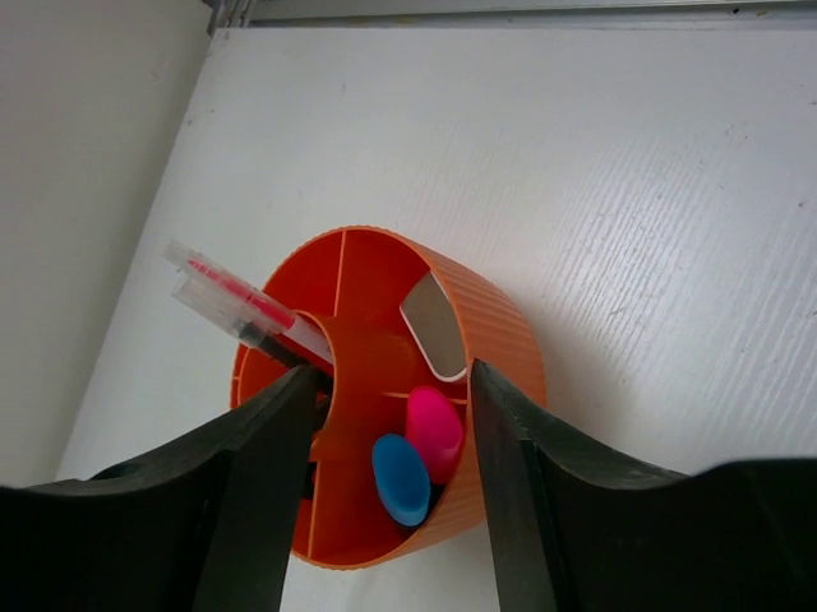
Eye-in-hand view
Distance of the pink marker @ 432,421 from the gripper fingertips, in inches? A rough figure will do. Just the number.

2

